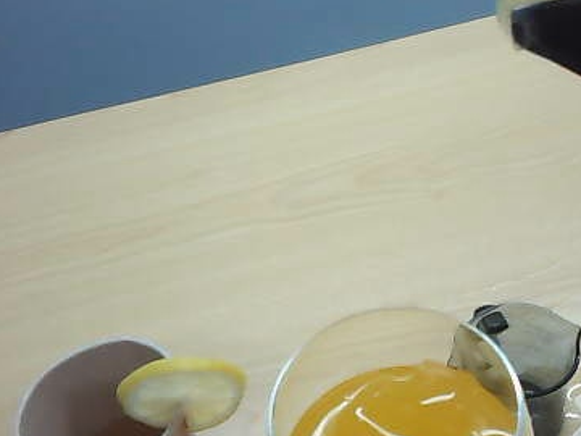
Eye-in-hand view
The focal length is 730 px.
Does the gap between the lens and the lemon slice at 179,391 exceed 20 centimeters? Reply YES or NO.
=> YES
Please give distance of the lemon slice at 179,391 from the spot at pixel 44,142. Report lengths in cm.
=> 43.2 centimeters
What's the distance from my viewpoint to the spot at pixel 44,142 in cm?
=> 68.9 centimeters
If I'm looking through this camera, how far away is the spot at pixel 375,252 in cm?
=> 50.5 centimeters
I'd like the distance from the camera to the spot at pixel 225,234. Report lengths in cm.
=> 54.9 centimeters
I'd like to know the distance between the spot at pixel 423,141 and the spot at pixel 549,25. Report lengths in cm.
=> 37.3 centimeters
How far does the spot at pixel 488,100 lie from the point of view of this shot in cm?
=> 61.1 centimeters
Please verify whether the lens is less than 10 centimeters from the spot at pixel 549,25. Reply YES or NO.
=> NO
